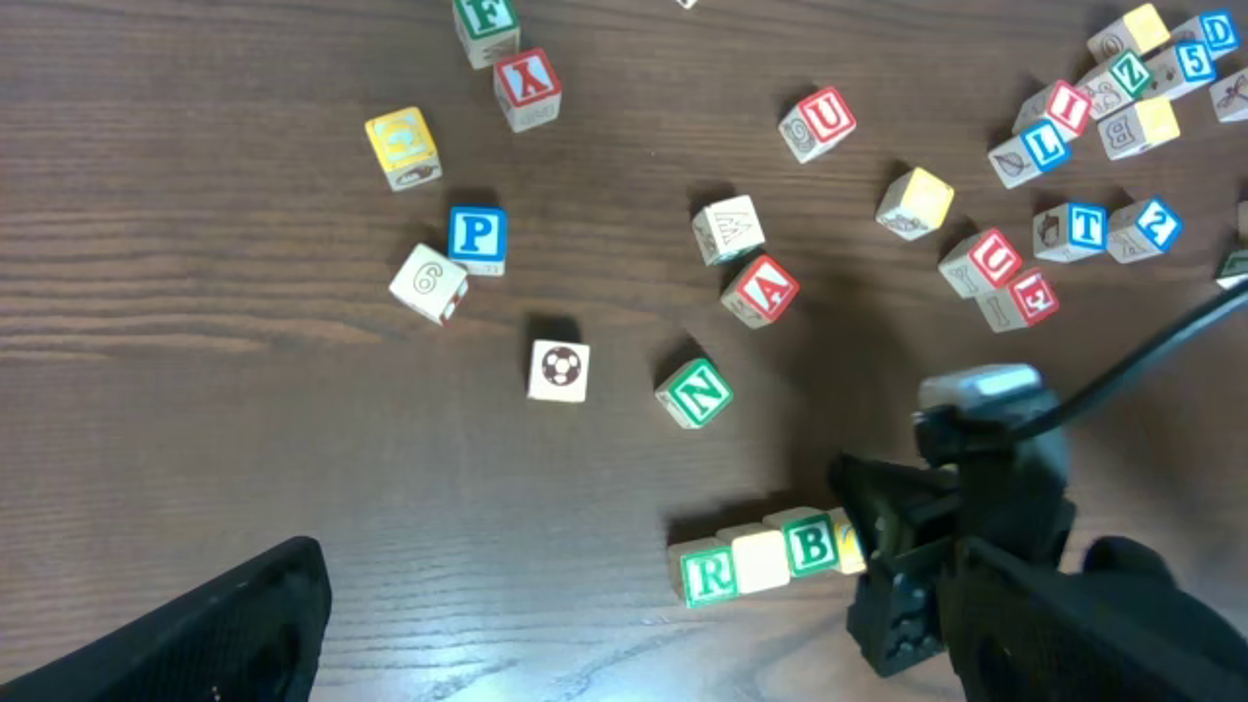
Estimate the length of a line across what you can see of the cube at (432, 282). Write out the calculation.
True span ≈ 3.1 cm
Edges: (415, 309), (447, 260)
Apparent span = √((447 - 415)² + (309 - 260)²) = 59 px
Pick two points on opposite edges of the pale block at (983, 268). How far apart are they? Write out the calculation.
True span ≈ 3.5 cm
Edges: (962, 243), (999, 286)
Apparent span = √((999 - 962)² + (286 - 243)²) = 57 px
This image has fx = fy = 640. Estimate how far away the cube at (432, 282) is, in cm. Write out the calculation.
Depth = focal length × true span / apparent span = 640 × 3.1 / 59 = 33.6 cm
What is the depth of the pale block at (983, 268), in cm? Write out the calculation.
Depth = focal length × true span / apparent span = 640 × 3.5 / 57 = 39.3 cm
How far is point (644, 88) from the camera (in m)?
0.403
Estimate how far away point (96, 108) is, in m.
0.341
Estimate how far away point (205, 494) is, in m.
0.328
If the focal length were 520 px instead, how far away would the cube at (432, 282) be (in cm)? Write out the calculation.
Depth = focal length × true span / apparent span = 520 × 3.1 / 59 = 27.3 cm
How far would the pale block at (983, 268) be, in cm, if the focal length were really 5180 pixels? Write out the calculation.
Depth = focal length × true span / apparent span = 5180 × 3.5 / 57 = 318.1 cm
